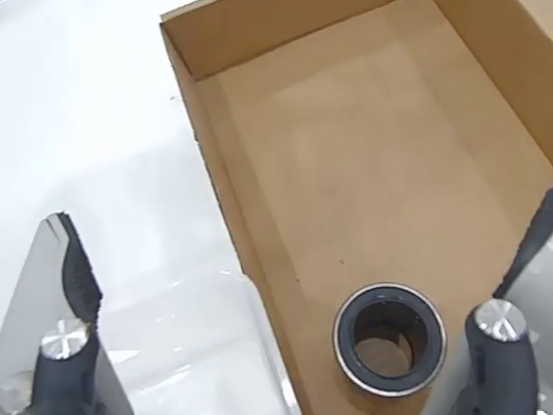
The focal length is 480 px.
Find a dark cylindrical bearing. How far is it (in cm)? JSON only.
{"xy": [395, 315], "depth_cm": 23.4}
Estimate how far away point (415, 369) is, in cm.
20.9
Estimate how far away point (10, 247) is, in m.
0.35
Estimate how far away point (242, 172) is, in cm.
33.8
